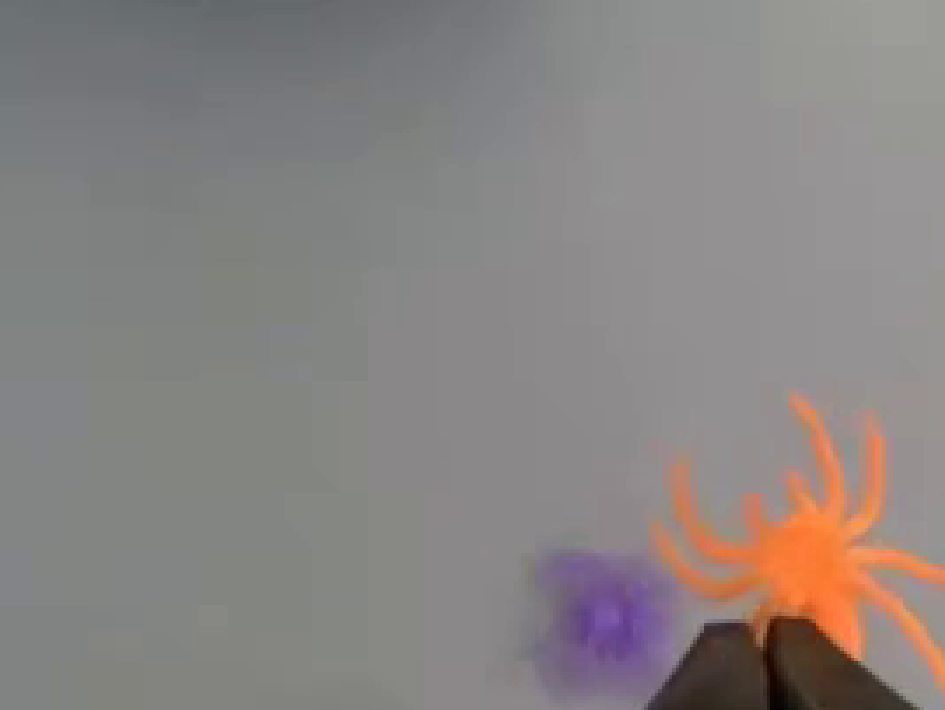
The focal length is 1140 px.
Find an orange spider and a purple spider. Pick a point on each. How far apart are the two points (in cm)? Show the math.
Orange spider: at (782, 561), depth: about 23.2 cm
Purple spider: at (603, 645), depth: about 20.9 cm
Offset in the image plane: about 3.8 cm
Depth offset = 23.2 - 20.9 = 2.3 cm
Straight-line distance = sqrt(offset in the image plane^2 + depth offset^2) = sqrt(3.8^2 + 2.3^2) = 4.4 cm
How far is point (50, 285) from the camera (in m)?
0.19
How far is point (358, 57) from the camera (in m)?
0.23
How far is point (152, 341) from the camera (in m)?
0.19
